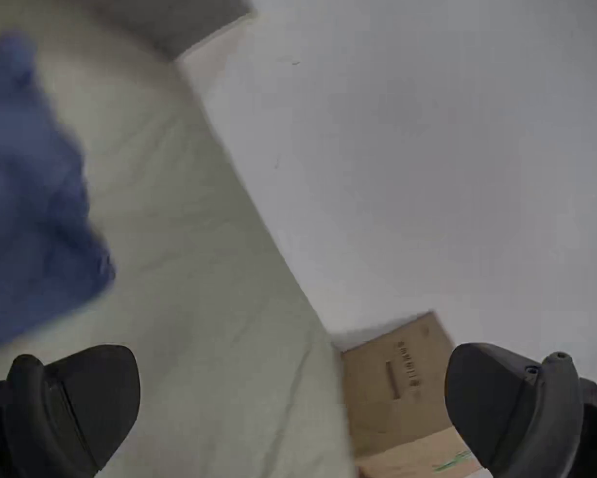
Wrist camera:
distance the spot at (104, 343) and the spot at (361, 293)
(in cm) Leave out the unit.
106.5
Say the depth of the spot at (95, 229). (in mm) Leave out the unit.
323
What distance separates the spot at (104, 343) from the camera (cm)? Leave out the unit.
26.8
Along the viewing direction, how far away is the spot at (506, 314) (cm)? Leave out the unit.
119.4
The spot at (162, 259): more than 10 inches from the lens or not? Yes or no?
Yes
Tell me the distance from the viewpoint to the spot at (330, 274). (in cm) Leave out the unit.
117.2
